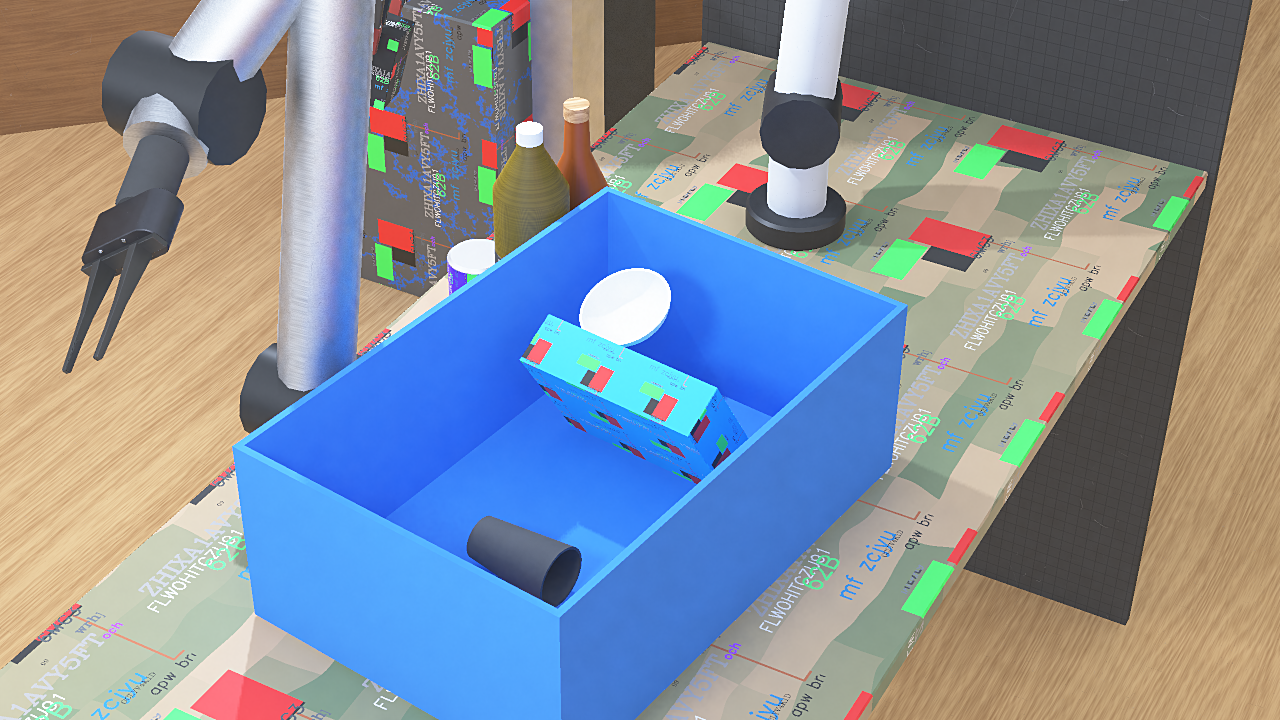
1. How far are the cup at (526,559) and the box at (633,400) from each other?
Straight line: 0.20 m.
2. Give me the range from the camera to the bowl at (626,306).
2.32 m, roughly.
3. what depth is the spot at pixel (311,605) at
Maybe 2.07 m.
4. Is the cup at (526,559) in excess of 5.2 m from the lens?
No
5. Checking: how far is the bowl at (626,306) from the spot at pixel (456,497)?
About 0.28 m.
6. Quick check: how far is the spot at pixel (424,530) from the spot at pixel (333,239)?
The distance is about 0.34 m.
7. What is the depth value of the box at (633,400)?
Depth: 2.19 m.
